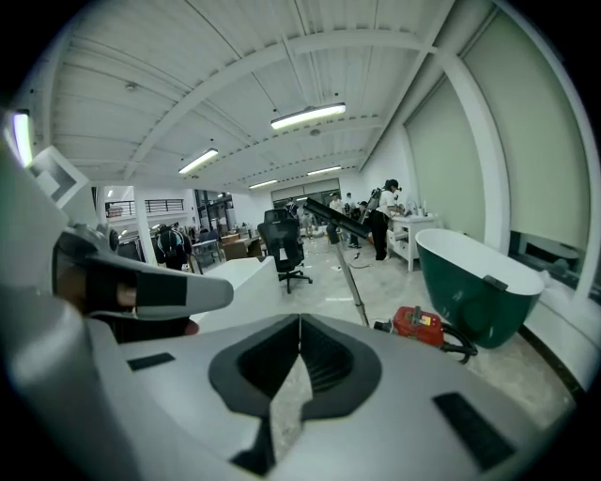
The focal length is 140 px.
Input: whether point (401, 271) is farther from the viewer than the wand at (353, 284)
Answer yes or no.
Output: yes
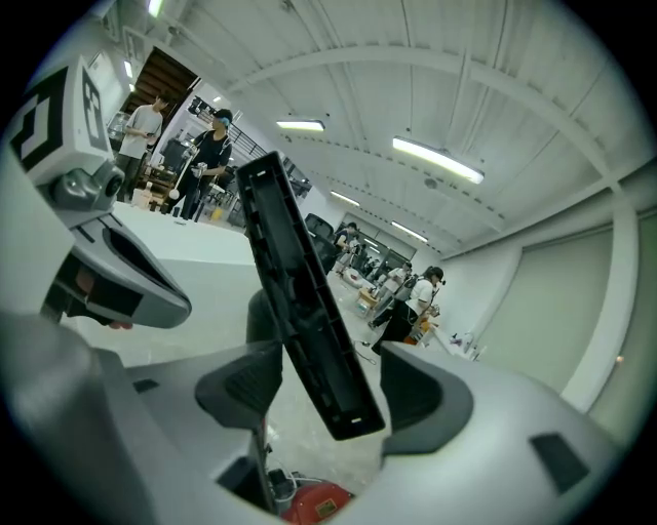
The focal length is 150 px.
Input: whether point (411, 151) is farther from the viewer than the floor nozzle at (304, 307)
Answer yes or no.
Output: yes
